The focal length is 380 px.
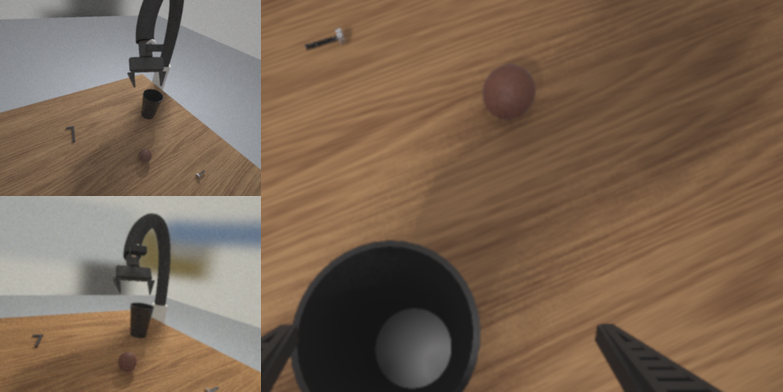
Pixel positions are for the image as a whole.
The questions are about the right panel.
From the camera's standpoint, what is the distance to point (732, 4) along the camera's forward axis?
1.405ft

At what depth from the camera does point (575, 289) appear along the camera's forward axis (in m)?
0.28

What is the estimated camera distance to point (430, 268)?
178 millimetres

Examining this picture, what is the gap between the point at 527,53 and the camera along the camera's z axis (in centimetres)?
37.0

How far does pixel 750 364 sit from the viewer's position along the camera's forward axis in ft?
0.91

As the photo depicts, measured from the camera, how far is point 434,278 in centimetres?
18.7

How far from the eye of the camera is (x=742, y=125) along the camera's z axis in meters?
0.36
